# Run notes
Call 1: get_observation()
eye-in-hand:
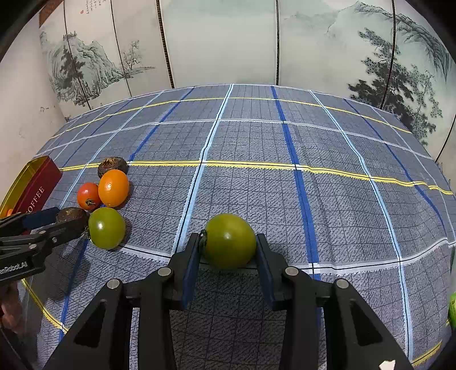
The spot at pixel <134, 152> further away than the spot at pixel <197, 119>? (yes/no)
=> no
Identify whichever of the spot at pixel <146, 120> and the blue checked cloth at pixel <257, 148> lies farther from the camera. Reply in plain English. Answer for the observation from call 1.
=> I think the spot at pixel <146, 120>.
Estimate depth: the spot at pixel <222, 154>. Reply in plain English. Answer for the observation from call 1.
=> 200 millimetres or so.
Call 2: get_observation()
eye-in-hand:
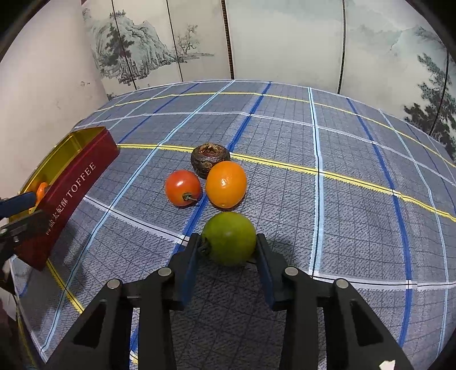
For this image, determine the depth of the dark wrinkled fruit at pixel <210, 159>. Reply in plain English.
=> The depth is 164 millimetres.
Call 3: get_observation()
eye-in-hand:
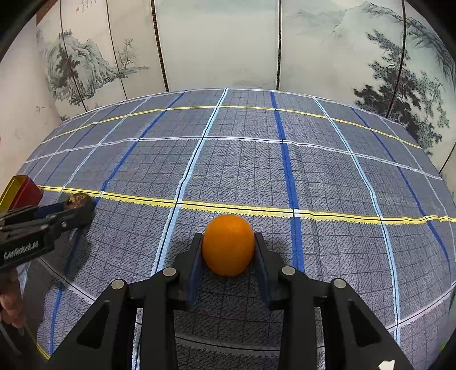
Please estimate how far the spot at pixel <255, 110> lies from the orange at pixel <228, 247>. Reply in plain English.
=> Around 251 millimetres.
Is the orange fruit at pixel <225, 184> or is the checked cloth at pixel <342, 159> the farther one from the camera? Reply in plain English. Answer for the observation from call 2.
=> It would be the checked cloth.
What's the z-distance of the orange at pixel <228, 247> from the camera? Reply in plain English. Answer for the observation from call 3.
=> About 96 millimetres from the camera.
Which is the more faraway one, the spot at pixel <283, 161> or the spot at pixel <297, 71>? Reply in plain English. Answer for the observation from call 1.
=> Farther: the spot at pixel <297, 71>
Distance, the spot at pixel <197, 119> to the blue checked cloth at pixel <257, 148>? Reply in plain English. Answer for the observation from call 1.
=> I'd say 125 millimetres.
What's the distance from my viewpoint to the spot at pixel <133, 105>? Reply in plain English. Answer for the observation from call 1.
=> I'd say 389 millimetres.
